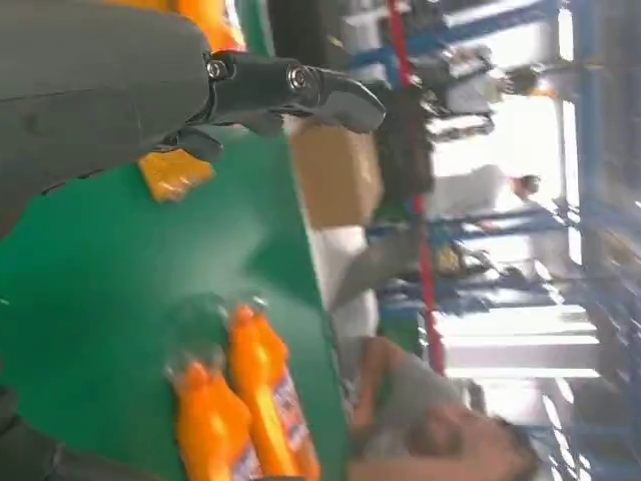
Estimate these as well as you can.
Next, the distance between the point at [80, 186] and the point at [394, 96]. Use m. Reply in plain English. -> Going straight from the point at [80, 186] to the point at [394, 96] covers 1.769 meters.
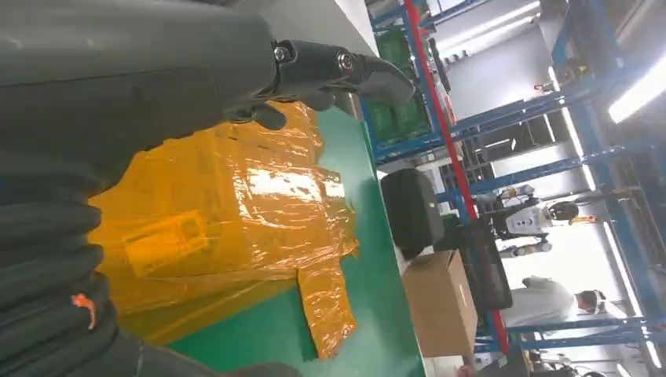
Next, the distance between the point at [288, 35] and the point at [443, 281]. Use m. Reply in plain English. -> Going straight from the point at [288, 35] to the point at [443, 281] covers 0.922 meters.
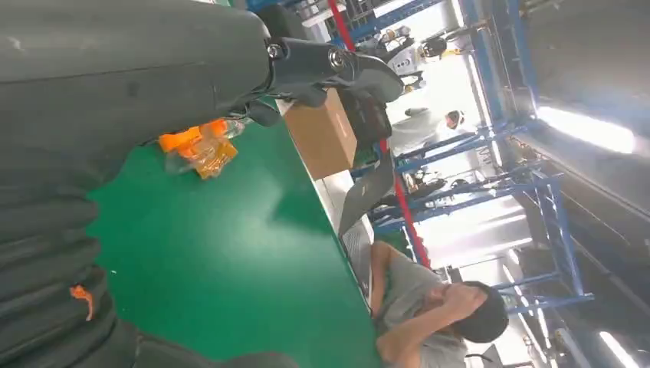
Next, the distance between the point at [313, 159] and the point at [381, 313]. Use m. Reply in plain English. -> Going straight from the point at [313, 159] to the point at [381, 313] covers 0.590 meters.
